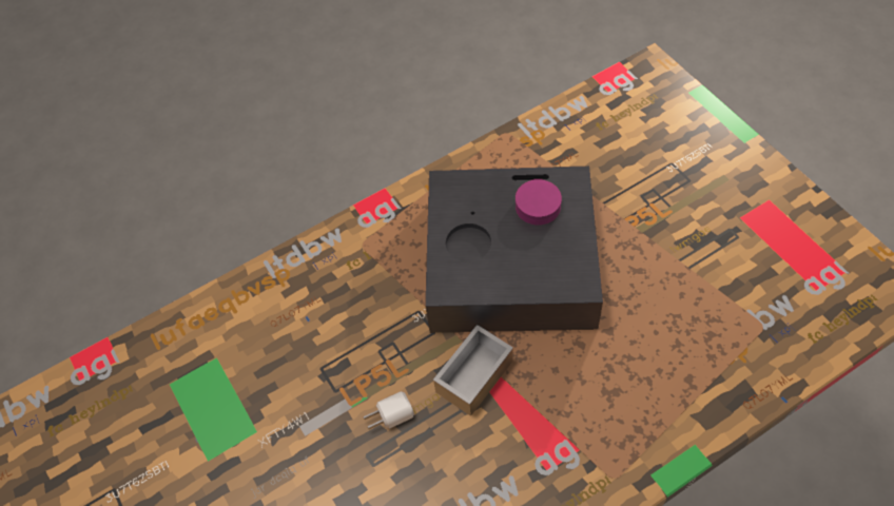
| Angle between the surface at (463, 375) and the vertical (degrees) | 90 |
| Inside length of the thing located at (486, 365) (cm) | 7.4 |
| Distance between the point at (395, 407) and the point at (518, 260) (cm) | 21.8 |
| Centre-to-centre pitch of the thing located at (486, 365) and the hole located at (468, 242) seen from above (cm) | 14.3 |
